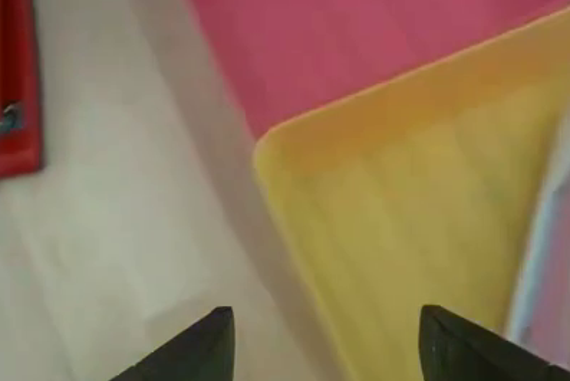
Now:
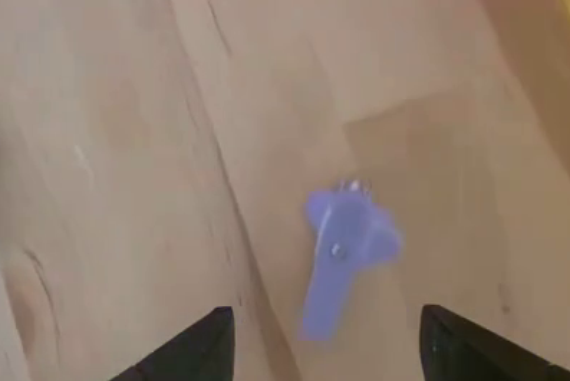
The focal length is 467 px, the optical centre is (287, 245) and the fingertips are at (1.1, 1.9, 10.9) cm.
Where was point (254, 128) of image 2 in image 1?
[85, 328]
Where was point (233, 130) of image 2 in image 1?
[70, 330]
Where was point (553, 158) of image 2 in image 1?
[286, 331]
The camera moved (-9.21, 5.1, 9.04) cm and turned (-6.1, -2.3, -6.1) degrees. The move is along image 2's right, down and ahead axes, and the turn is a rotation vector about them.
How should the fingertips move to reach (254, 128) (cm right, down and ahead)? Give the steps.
Match in image 1: (85, 328)
Lens distortion: small
With the camera's turn undone = (85, 328) rotated by (6.1, 2.3, 6.1) degrees = (104, 256)
Shift in x = 104 - 254 = -150 px
Pixels from centre = 104 - 287 = -183 px
Depth = (focal length * move right - pixels from centre * move ahead) / shift = (467 * (-9.21) - (-183) * 9.04) / (-150) = (-4301.07 - (-1654.32)) / (-150) = -2646.75 / (-150) = 17.6 cm
Right of the camera = (x - centre x) * depth / focal length = (254 - 287) * 17.6 / 467 = -1.2 cm
Down from the camera = (y - centre y) * depth / focal length = (128 - 245) * 17.6 / 467 = -4.4 cm
From the fingertips = (right, down, depth) - fingertips = (-1.2, -4.4, 17.6) - (1.1, 1.9, 10.9) = (-2.3, -6.3, 6.7) cm
Between the fingers? no
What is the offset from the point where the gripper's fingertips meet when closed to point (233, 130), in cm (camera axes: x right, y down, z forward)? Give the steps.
Match in image 1: (70, 330)
Lens distortion: small
With the camera's turn undone = (70, 330) rotated by (6.1, 2.3, 6.1) degrees = (90, 257)
Shift in x = 90 - 233 = -143 px
Pixels from centre = 90 - 287 = -197 px
Depth = (focal length * move right - pixels from centre * move ahead) / shift = (467 * (-9.21) - (-197) * 9.04) / (-143) = (-4301.07 - (-1780.88)) / (-143) = -2520.19 / (-143) = 17.6 cm
Right of the camera = (x - centre x) * depth / focal length = (233 - 287) * 17.6 / 467 = -2.0 cm
Down from the camera = (y - centre y) * depth / focal length = (130 - 245) * 17.6 / 467 = -4.3 cm
From the fingertips = (right, down, depth) - fingertips = (-2.0, -4.3, 17.6) - (1.1, 1.9, 10.9) = (-3.1, -6.2, 6.7) cm
Between the fingers? no
